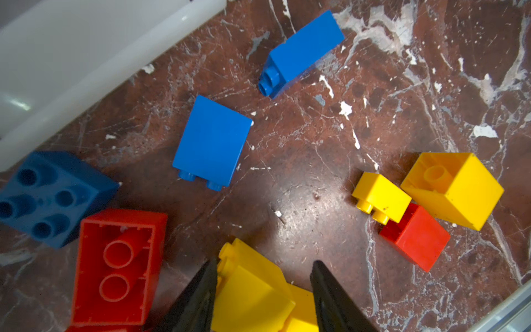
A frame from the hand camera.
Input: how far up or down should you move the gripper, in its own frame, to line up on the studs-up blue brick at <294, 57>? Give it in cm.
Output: 9.1 cm up.
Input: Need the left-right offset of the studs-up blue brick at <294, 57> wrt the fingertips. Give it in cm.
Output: 1.6 cm to the right.
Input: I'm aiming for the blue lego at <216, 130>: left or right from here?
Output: Left.
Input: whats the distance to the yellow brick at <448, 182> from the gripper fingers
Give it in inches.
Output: Approximately 5.0 in.
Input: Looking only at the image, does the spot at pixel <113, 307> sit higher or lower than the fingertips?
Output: Lower.
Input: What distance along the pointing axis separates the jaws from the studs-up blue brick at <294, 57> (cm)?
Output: Approximately 4.2 cm.
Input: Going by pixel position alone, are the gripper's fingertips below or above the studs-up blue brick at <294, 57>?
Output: Below.
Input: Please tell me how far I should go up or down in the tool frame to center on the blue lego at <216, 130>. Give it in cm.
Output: 5.7 cm up.
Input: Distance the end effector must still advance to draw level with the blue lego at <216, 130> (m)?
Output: Approximately 0.038 m.
